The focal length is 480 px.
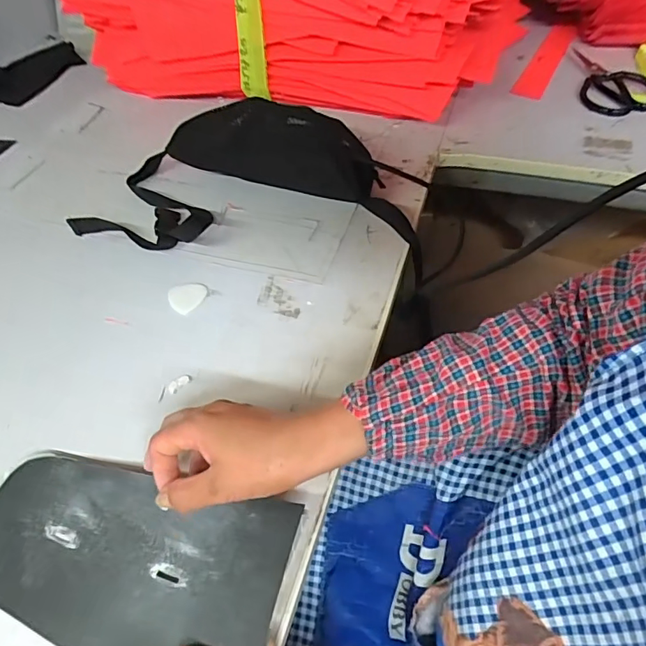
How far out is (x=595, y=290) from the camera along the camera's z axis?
30.2 centimetres

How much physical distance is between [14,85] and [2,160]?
289 mm

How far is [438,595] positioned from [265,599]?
150 mm

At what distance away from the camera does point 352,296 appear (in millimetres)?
504

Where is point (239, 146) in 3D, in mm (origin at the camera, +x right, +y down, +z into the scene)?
(-101, -214, 582)

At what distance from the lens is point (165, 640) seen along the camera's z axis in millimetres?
315

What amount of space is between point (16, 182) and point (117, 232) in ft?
0.77

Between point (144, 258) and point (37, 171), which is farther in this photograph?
point (37, 171)

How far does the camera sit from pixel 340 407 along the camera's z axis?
12.90 inches

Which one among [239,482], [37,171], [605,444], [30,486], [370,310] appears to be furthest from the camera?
[37,171]

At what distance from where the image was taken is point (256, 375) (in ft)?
1.49

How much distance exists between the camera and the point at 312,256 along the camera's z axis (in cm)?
54.4

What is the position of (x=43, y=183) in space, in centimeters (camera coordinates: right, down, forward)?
(-40.3, -20.1, 69.1)

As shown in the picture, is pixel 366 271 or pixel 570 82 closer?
pixel 366 271

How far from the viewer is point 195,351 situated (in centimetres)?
47.7

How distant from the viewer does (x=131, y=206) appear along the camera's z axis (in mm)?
630

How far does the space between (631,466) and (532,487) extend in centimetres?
7.9

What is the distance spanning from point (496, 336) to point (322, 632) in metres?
0.30

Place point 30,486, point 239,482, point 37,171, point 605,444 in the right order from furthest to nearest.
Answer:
point 37,171
point 30,486
point 239,482
point 605,444

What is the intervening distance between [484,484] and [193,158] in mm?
517

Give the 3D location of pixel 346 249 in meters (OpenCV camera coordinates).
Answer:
(0.027, -0.083, 0.546)

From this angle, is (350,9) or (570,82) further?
(570,82)

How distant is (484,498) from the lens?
1.283ft
